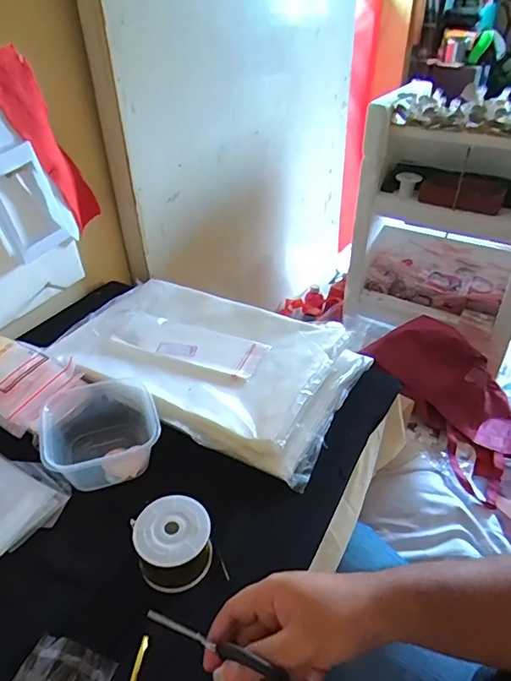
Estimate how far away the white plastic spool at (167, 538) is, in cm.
43.8
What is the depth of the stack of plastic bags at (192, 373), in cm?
65.1
